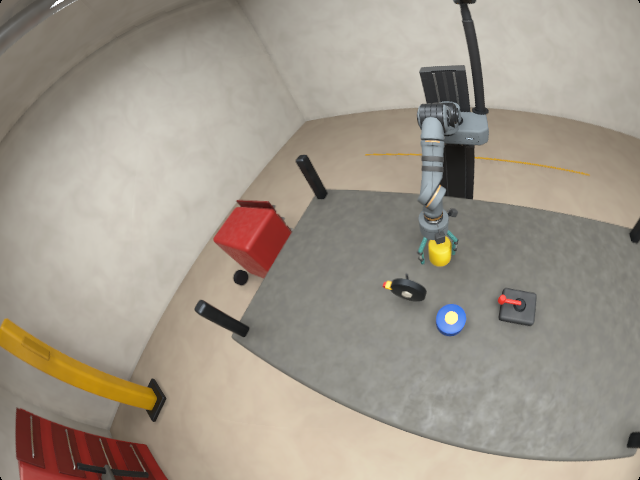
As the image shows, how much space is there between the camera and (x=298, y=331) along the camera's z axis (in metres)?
0.930

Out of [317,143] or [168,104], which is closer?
[168,104]

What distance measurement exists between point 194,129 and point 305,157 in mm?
2484

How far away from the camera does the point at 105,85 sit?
154.9 centimetres

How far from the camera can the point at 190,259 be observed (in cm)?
301.1

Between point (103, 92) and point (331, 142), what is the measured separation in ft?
10.725

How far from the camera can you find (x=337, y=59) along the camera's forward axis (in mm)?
3043

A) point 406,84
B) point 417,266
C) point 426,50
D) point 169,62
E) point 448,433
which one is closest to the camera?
point 448,433

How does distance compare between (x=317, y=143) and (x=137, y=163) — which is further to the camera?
(x=317, y=143)

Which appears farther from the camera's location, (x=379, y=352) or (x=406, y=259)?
(x=406, y=259)

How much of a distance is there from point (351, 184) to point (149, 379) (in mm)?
3457

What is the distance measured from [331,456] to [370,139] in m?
3.483

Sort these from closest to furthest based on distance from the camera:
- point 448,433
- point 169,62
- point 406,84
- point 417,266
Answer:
point 448,433, point 417,266, point 169,62, point 406,84

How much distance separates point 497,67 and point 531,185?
1.828 meters

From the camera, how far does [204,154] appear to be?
2929 millimetres

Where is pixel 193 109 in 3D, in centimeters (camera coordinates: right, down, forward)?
(-172.3, -177.7, 261.8)

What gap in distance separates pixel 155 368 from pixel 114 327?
0.749 m

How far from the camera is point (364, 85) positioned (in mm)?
3275

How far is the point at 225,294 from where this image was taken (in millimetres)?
2414

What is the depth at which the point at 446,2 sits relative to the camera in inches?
62.67

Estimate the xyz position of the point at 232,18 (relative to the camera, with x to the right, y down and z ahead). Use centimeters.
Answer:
(-143.8, -363.9, 255.5)

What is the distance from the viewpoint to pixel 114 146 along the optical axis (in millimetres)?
1892

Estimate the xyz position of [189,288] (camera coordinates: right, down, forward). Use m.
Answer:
(-1.695, 0.630, 2.759)
